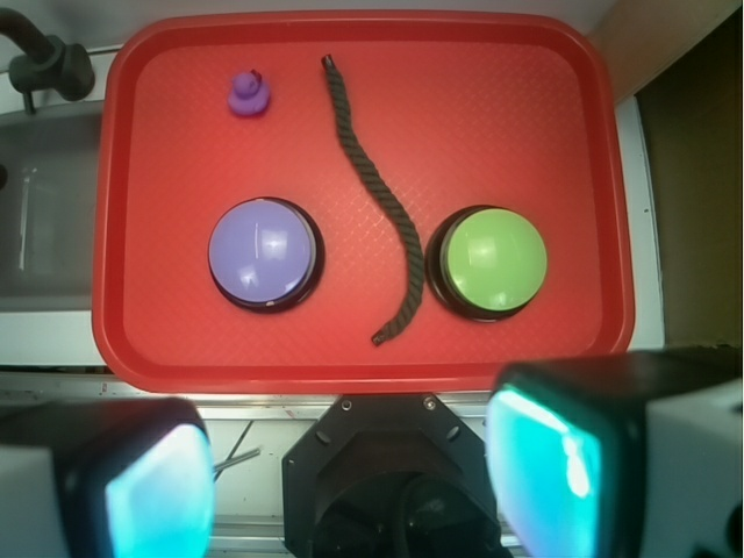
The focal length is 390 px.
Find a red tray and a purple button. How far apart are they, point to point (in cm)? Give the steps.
Red tray: pixel (559, 116), depth ≈ 31.7 cm
Purple button: pixel (264, 252), depth ≈ 28.1 cm
Gap across the image ≈ 27.0 cm
Depth gap = 31.7 − 28.1 = 3.6 cm
Total distance = √(gap across the image² + depth gap²) = √(27.0² + 3.6²) = 27.2 cm
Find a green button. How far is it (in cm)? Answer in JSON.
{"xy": [491, 259], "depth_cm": 28.0}
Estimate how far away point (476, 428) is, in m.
0.294
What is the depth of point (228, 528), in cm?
30.9
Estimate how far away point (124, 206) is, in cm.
31.4
